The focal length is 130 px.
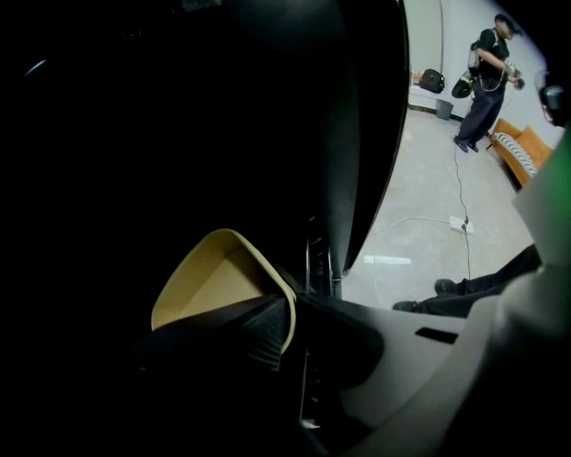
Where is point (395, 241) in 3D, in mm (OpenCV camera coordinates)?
(683, 84, 717)

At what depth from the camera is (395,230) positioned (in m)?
0.744

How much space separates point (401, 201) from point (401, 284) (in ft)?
1.938

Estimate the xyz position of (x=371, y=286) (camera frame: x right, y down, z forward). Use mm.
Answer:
(481, 333, 666)

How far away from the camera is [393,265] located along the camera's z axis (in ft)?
2.185

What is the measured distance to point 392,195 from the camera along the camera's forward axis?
0.856 m

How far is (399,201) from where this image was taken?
2.674ft

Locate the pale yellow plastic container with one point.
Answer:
(210, 280)

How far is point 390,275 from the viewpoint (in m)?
0.650

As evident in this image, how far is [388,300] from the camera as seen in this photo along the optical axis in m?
0.596

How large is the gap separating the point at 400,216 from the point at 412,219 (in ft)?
0.307

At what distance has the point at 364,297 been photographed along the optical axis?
65.4 centimetres

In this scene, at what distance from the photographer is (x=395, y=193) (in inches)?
33.53
